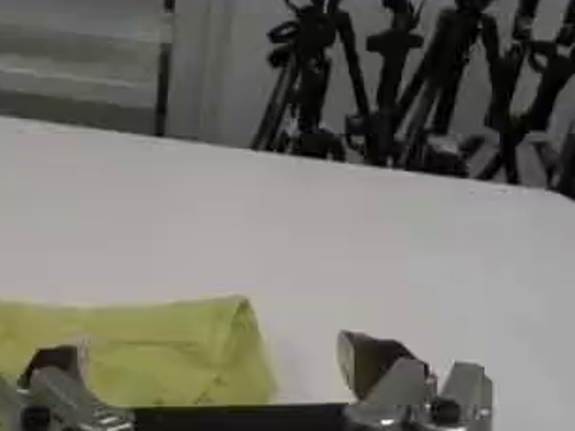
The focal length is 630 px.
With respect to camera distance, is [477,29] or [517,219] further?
[477,29]

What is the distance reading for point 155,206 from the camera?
1.613ft

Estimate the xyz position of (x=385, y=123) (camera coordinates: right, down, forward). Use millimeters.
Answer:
(179, -173, 1211)

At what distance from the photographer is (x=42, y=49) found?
1.212 metres

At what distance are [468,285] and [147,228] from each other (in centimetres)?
23.2

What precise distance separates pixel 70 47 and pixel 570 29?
1.018 meters

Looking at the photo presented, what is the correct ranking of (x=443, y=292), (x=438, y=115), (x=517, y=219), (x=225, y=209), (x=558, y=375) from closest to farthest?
(x=558, y=375)
(x=443, y=292)
(x=225, y=209)
(x=517, y=219)
(x=438, y=115)

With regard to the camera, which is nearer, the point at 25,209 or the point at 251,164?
the point at 25,209

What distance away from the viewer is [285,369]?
1.094 feet

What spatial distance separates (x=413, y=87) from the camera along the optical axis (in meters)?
1.227

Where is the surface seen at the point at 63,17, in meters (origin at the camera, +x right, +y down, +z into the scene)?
(-0.506, -0.446, 1.355)

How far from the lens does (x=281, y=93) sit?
1.180m

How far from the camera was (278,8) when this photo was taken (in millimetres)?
1482

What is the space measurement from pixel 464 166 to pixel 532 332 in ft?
3.111

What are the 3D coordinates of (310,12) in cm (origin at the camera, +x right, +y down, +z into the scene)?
(3.6, -36.2, 112.8)

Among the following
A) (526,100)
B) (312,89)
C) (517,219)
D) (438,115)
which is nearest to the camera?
(517,219)

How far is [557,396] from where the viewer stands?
0.354 m

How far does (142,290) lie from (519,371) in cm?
22.3

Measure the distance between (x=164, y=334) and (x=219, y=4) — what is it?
1.273 m

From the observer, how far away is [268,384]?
0.311 m

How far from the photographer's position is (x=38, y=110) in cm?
140.3

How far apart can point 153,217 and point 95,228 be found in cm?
4.9

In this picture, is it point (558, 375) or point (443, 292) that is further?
point (443, 292)
